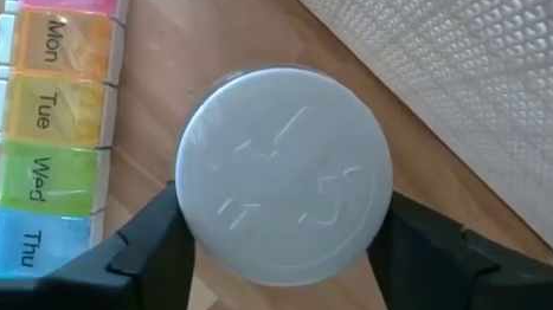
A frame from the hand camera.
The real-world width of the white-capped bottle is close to 5 cm.
